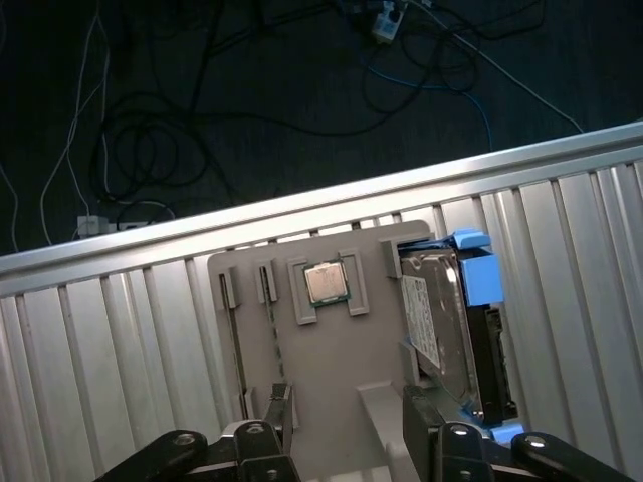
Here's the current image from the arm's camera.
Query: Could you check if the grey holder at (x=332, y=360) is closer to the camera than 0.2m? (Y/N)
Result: N
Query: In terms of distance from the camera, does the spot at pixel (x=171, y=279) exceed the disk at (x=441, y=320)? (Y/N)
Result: Y
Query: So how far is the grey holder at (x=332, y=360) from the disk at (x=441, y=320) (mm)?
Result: 142mm
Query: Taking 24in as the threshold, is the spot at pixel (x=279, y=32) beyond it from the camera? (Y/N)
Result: Y
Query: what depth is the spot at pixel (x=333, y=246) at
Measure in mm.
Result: 365mm
